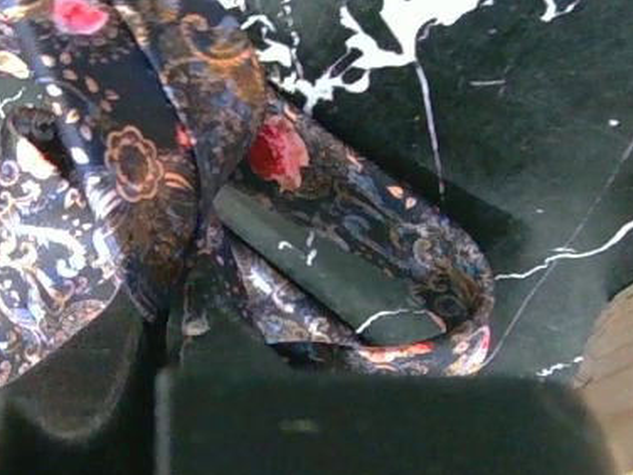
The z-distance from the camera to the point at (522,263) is 16.3 cm.
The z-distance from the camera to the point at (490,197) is 15.5 cm.
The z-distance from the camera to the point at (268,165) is 15.6 cm.
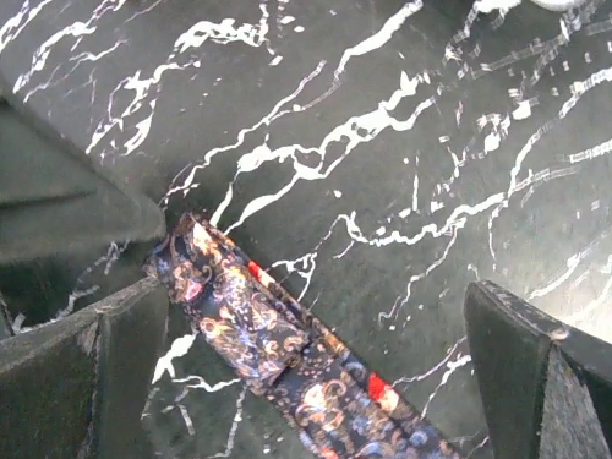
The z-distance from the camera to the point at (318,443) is 24.1 cm.
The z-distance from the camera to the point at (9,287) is 35.3 cm.
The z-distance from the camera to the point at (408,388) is 24.0 cm.
